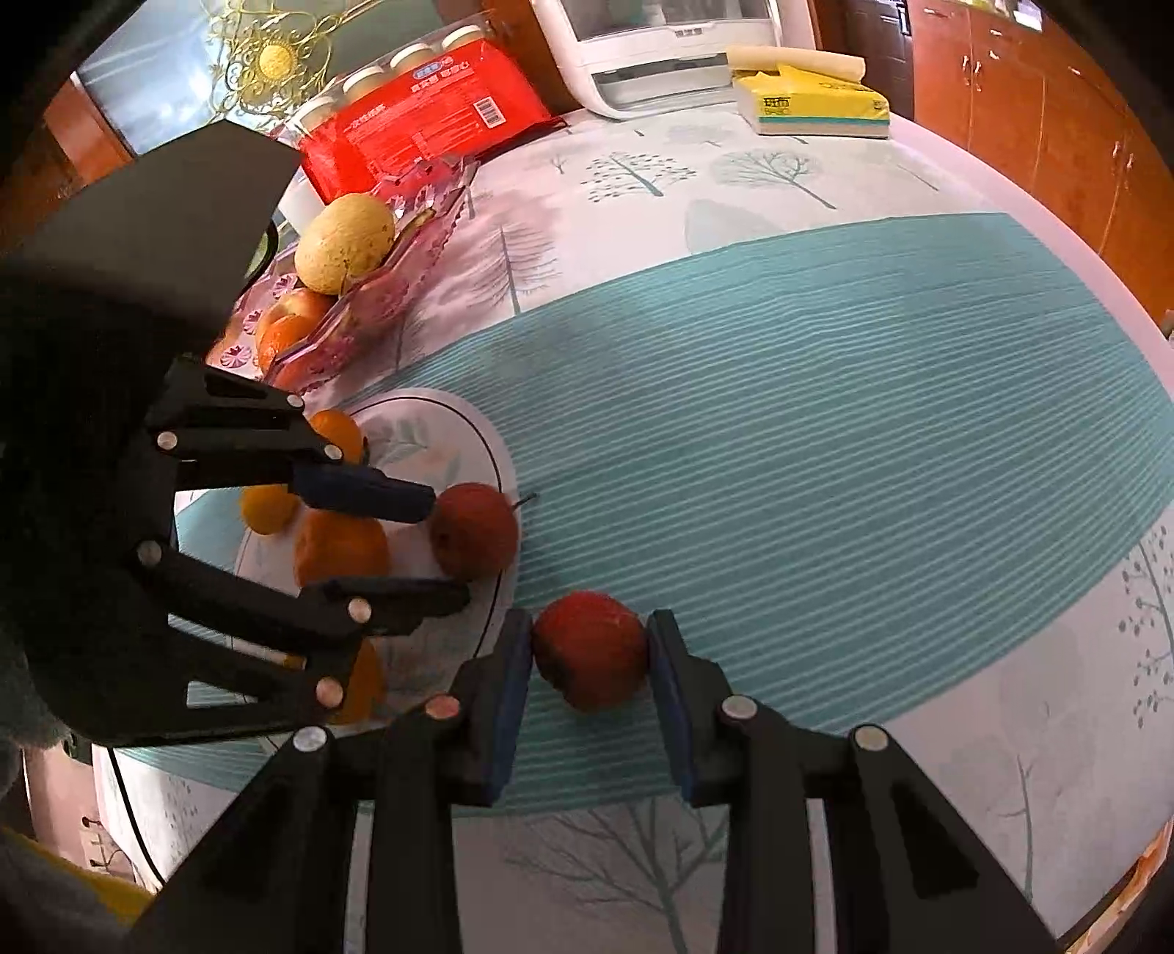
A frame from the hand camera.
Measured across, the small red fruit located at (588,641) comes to 32 mm.
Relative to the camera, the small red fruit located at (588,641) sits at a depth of 106 mm.
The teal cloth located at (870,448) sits 138 mm from the camera.
